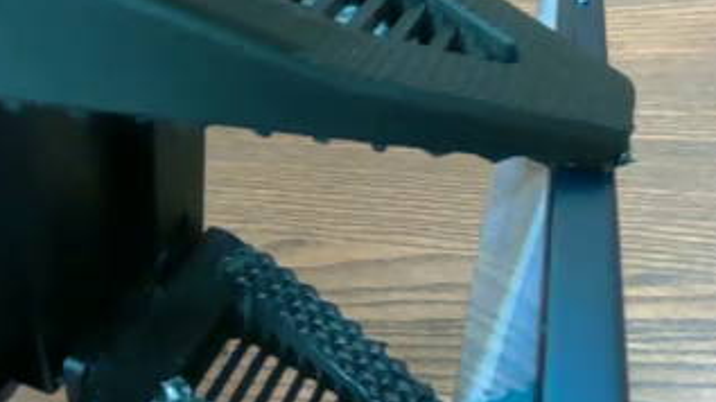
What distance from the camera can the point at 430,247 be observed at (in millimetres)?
376

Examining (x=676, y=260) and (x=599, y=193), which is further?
(x=676, y=260)

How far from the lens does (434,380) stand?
1.051 ft

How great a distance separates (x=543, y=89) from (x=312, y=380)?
0.297 feet

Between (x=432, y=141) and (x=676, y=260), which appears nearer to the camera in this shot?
(x=432, y=141)

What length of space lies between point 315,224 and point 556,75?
330mm

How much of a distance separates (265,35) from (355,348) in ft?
0.297

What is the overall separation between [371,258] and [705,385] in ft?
0.541

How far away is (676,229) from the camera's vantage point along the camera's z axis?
349 mm

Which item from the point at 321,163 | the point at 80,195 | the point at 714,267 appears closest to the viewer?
the point at 80,195

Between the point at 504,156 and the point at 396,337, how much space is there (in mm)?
271

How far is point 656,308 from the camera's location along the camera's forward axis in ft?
1.054

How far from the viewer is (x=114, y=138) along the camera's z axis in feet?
0.418

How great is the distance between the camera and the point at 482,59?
80 millimetres

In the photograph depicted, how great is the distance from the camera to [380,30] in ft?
0.287

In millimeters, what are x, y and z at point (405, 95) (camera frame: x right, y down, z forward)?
(5, -11, 74)

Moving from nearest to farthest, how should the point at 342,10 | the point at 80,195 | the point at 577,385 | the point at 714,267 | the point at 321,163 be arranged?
1. the point at 577,385
2. the point at 342,10
3. the point at 80,195
4. the point at 714,267
5. the point at 321,163

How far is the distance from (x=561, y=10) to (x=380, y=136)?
0.051 m

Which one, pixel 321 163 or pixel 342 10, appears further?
pixel 321 163

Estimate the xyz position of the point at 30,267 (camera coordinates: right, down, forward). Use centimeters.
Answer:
(-5.0, 1.0, 11.5)

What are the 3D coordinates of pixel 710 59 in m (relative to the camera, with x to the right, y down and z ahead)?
(0.215, -0.086, 0.433)

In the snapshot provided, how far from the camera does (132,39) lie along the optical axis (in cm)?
6.9

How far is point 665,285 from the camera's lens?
0.328 m
